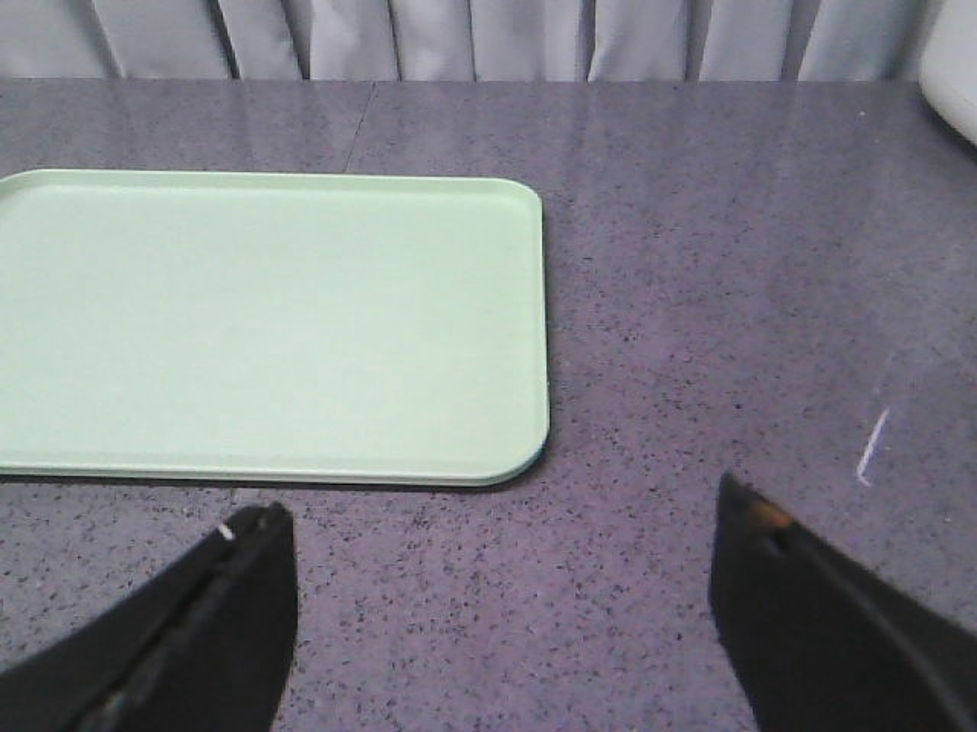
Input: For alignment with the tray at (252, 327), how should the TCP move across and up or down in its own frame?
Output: left: 13.3cm / down: 6.4cm
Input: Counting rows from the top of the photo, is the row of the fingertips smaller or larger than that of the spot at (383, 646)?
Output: smaller
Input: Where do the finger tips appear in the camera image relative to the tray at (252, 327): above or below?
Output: below
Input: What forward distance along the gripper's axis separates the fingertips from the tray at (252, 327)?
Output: 29.4cm
